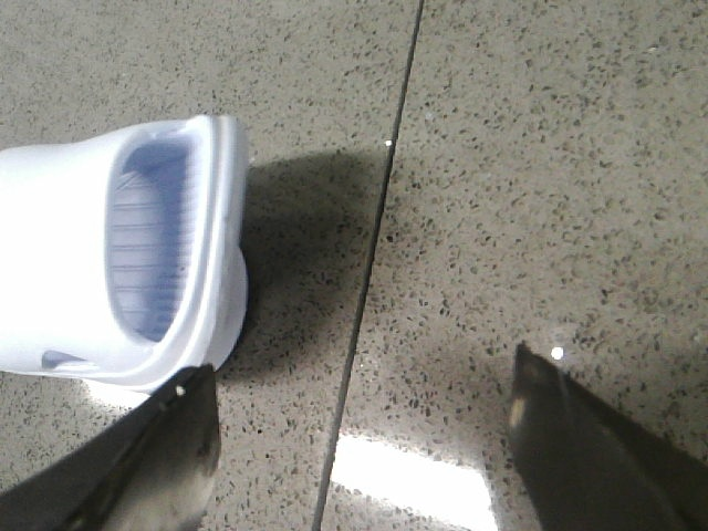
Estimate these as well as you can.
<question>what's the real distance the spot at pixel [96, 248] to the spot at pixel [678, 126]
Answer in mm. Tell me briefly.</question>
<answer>Close to 198 mm.</answer>
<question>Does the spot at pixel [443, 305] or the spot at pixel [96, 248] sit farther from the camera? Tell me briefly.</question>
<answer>Probably the spot at pixel [443, 305].</answer>
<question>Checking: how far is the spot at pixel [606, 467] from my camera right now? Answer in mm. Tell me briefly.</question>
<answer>Roughly 76 mm.</answer>
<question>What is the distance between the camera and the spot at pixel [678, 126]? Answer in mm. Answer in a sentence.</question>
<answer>The spot at pixel [678, 126] sits about 185 mm away.</answer>
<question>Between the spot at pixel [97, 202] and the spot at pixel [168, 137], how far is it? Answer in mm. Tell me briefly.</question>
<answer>Around 32 mm, point to point.</answer>
